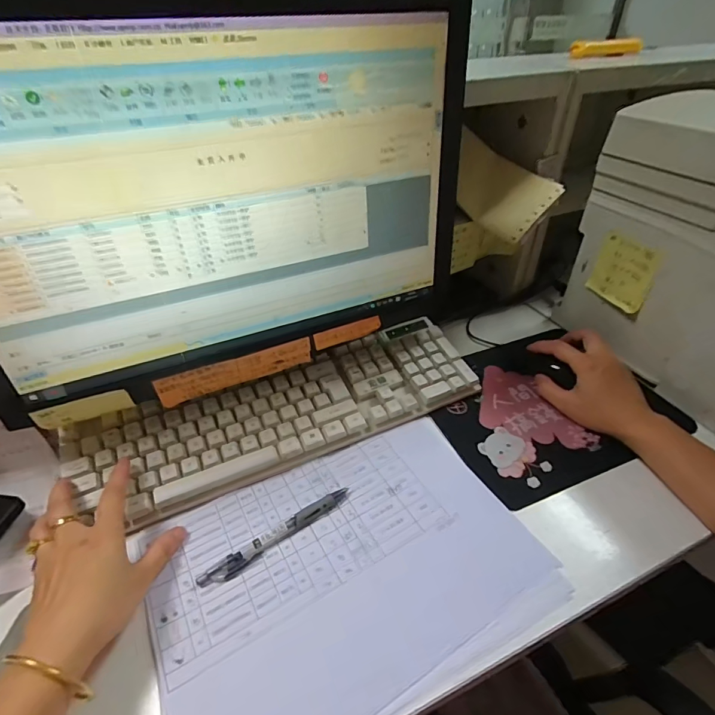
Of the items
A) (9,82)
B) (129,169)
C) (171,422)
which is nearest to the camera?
(9,82)

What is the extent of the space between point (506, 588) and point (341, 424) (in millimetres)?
203

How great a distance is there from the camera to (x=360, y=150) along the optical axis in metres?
0.370

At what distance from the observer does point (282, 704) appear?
277 millimetres

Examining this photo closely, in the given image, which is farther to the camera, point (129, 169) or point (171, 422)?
point (171, 422)

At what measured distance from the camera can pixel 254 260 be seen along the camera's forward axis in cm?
38.1

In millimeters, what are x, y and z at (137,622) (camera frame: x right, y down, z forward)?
(-166, 200, 319)

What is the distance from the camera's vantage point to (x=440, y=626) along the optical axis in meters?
0.312

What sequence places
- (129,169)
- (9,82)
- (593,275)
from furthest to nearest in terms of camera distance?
1. (593,275)
2. (129,169)
3. (9,82)

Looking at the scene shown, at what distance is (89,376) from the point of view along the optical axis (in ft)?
1.213

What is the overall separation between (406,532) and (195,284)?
284 mm

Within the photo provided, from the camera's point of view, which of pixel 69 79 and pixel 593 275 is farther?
pixel 593 275

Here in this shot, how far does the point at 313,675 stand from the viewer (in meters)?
0.289

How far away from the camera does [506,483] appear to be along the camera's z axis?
0.401 m

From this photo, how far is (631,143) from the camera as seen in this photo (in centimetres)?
43.8

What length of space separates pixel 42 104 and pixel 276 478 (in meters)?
0.338

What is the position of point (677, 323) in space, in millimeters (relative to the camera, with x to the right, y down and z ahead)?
(328, -35, 434)

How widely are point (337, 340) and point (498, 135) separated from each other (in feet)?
1.208

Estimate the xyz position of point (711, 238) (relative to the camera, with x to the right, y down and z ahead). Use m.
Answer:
(0.321, -0.108, 0.385)

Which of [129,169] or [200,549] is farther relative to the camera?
[200,549]

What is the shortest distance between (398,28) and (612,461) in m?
0.432

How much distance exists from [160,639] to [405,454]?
25.3cm

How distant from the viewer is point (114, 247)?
0.327 m
